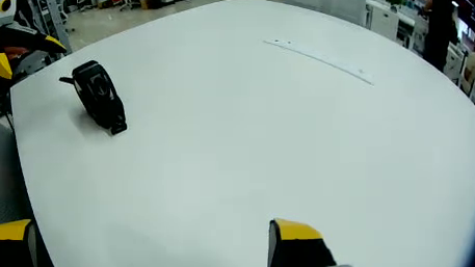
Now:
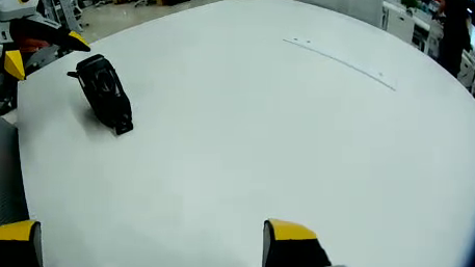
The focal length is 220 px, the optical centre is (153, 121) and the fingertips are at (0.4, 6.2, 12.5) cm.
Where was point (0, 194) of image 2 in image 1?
[3, 196]
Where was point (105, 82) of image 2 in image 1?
[100, 86]
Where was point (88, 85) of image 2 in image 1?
[85, 90]
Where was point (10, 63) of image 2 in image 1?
out of view
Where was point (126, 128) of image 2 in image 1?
[121, 128]
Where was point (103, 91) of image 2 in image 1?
[99, 95]
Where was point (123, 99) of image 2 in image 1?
[116, 101]
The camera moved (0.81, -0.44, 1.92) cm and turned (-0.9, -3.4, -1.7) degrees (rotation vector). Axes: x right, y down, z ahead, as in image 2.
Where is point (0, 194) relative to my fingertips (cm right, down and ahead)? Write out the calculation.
Match in image 1: (3, 196)
Lens distortion: too large to triangulate
Depth by eye ≈ 21.2 cm
Right of the camera ≈ -18.8 cm
Down from the camera ≈ 9.0 cm
From the fingertips = (right, down, depth) - fingertips = (-18.8, 9.0, 21.2) - (0.4, 6.2, 12.5) = (-19.2, 2.8, 8.7) cm
Between the fingers? no
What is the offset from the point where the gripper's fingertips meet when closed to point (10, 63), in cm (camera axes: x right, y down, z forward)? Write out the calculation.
Match in image 1: out of view, so can't triangulate
Depth by eye ≈ 23.8 cm
Right of the camera ≈ -18.7 cm
Down from the camera ≈ -7.6 cm
From the fingertips = (right, down, depth) - fingertips = (-18.7, -7.6, 23.8) - (0.4, 6.2, 12.5) = (-19.1, -13.8, 11.3) cm
Between the fingers? no
